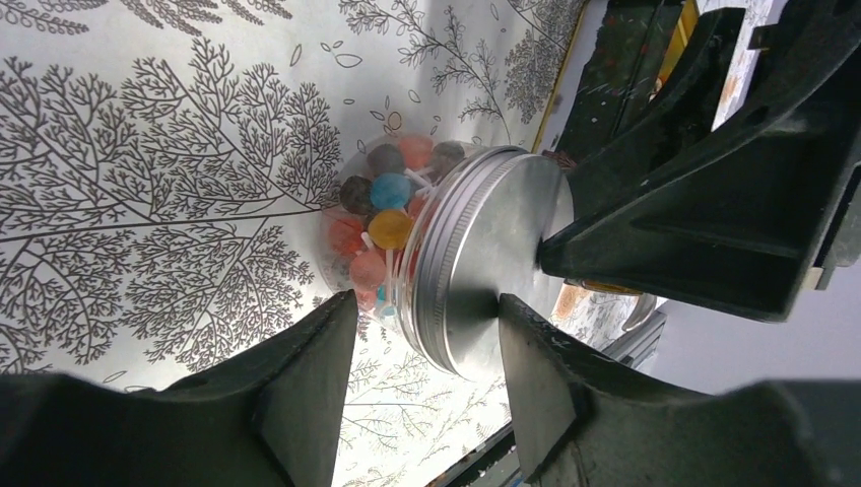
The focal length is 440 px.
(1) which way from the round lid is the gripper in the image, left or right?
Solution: left
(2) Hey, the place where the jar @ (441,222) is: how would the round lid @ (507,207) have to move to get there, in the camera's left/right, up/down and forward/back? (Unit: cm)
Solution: left by 2.1 cm, down by 0.5 cm, back by 0.9 cm
